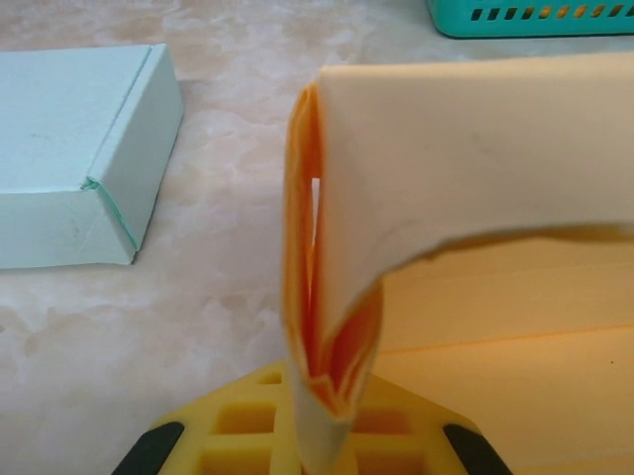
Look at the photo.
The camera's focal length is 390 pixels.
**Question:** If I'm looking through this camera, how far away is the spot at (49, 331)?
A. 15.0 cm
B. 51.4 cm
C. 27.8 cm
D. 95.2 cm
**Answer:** A

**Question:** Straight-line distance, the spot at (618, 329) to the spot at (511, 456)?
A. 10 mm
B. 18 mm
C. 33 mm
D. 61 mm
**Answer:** D

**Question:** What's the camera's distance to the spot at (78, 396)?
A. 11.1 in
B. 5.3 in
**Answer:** B

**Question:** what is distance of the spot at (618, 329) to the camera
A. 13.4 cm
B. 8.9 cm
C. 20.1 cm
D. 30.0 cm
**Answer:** A

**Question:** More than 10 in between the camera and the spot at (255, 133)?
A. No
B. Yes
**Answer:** A

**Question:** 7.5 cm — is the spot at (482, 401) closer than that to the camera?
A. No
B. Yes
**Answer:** A

